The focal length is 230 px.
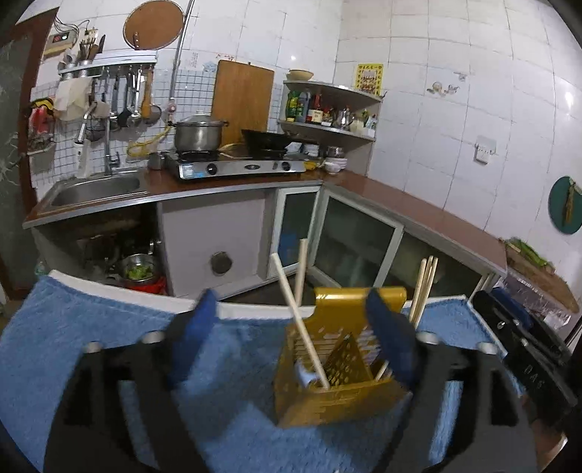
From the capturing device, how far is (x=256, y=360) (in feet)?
0.970

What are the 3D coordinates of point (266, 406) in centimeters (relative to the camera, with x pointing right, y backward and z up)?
(-3.0, -23.4, -21.6)

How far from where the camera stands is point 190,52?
0.947 meters

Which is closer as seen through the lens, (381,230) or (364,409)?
(364,409)

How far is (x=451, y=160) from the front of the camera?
3.866 feet

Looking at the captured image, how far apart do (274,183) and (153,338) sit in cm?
108.4

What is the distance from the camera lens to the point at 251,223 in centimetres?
123.1

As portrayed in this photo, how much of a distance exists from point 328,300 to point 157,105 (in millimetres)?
1382

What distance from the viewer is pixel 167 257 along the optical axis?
933 mm

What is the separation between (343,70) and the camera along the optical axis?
1.599 metres

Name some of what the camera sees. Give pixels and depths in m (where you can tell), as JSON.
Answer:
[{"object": "blue towel", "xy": [115, 330], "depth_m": 0.263}, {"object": "gas stove", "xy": [234, 166], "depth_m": 1.011}, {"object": "pot", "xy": [197, 134], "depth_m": 0.929}, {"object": "sink", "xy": [92, 187]}, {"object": "kitchen counter", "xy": [223, 181], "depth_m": 0.988}, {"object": "yellow perforated utensil holder", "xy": [327, 383]}]

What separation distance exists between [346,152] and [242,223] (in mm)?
1127

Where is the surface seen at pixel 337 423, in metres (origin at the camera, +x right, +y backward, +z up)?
(0.060, -0.220, -0.240)

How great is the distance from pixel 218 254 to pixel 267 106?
1085mm

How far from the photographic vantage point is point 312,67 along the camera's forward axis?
153.4 cm

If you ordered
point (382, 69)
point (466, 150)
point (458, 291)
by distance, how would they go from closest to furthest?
point (458, 291)
point (466, 150)
point (382, 69)

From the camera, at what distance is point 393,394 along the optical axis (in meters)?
0.187

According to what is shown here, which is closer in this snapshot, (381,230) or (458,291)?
(458,291)
